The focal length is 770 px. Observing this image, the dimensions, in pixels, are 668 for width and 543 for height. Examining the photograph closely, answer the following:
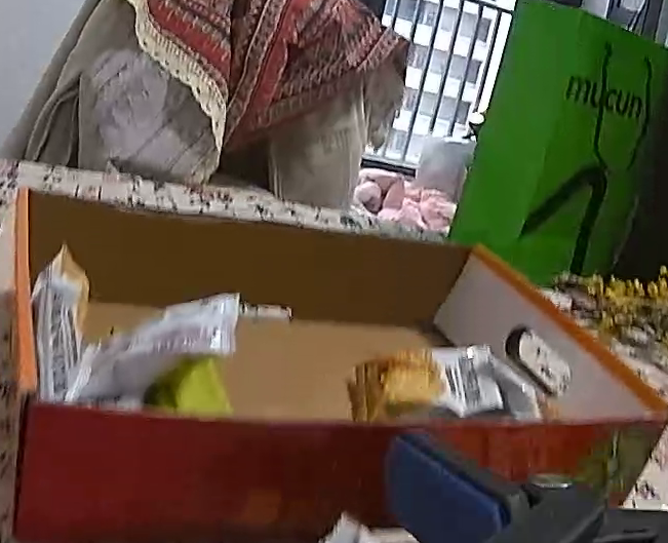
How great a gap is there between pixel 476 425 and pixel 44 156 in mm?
1055

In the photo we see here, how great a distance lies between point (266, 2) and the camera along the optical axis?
118.2 centimetres

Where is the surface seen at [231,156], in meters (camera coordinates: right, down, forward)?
(-0.167, -0.189, 1.251)

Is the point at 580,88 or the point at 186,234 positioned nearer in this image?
the point at 186,234

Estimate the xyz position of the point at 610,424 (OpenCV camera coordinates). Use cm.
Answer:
(13.7, 7.3, 35.3)

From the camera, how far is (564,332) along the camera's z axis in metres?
0.467

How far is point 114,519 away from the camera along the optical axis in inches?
10.69

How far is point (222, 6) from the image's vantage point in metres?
1.201

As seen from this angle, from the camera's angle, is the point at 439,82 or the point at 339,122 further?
the point at 439,82

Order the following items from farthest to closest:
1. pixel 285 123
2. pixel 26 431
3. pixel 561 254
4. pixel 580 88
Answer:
pixel 285 123
pixel 561 254
pixel 580 88
pixel 26 431

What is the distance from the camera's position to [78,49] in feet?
3.899

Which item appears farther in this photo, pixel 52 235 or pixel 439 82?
pixel 439 82

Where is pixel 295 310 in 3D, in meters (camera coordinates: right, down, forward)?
(-0.026, 0.026, 0.525)

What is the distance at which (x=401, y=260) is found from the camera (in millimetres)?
540

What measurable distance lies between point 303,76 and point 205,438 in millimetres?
1026

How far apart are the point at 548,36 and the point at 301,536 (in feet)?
1.750

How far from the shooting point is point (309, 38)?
121.0 cm

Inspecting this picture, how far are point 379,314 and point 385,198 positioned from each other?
289.9 centimetres

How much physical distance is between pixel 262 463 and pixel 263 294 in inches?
9.34

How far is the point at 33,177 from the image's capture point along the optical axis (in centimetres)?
65.9

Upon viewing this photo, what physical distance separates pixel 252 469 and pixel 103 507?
58 mm

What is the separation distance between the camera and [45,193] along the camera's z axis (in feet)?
1.403

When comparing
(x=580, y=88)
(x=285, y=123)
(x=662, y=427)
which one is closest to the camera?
(x=662, y=427)
